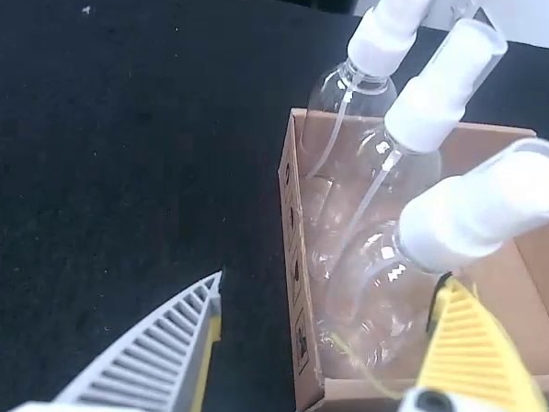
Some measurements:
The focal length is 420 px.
Q: From the camera's point of view, which is nearer: point [62, 38] or point [68, 325]? Tell me briefly.
A: Point [68, 325] is the nearer one.
Q: Is point [429, 158] at less than 0.077 m from the camera? Reply YES or NO.
A: NO
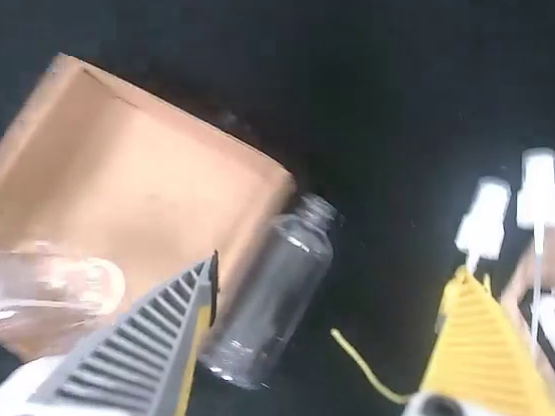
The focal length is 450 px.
Q: From the camera's point of view, which is nearer: point [120, 67] or point [371, 140]? Tell me briefly.
A: Point [371, 140] is the nearer one.
Q: Is point [230, 317] at less than 0.4 m from the camera? Reply YES or NO.
A: YES
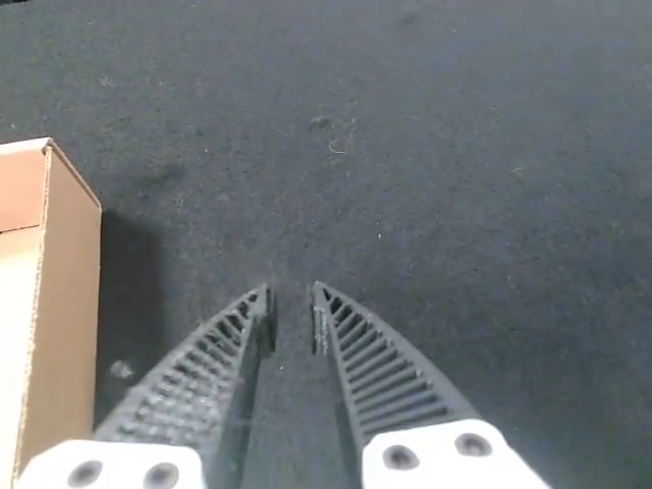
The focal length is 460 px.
Q: From the camera's point of view, which is nearer: point [542, 249] or point [597, 112]? Tell me briefly.
A: Point [542, 249] is the nearer one.
Q: Is point [66, 23] at less than 0.2 m from the camera? Reply YES or NO.
A: NO
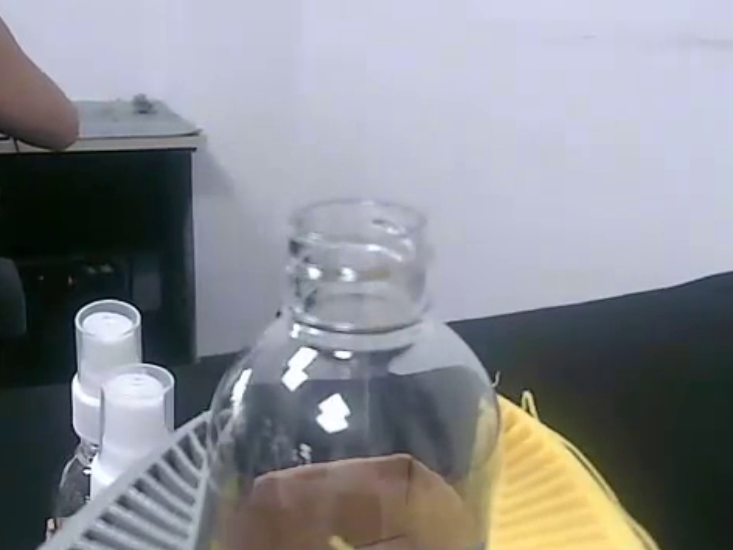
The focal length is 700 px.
Q: From the camera's point of view, which is nearer: point [107, 121] or point [444, 226]? Tell me briefly.
A: Point [444, 226] is the nearer one.
Q: Is point [44, 50] at less than 1 m from the camera? Reply YES or NO.
A: NO
